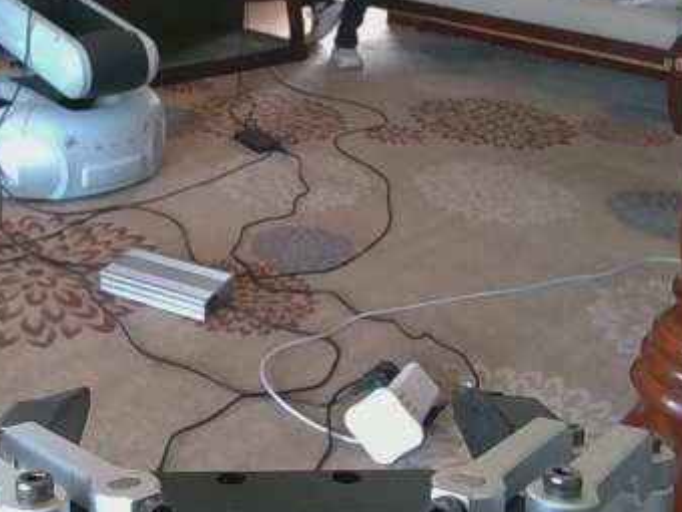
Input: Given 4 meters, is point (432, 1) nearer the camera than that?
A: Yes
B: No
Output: A
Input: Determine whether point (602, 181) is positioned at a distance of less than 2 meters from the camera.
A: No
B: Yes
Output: A
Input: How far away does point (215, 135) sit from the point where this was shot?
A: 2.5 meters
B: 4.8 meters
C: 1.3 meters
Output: A
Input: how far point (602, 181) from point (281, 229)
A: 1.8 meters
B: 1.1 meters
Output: B
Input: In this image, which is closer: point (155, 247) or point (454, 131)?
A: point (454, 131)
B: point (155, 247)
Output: B
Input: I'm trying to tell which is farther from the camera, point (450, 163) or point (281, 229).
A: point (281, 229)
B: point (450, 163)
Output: B
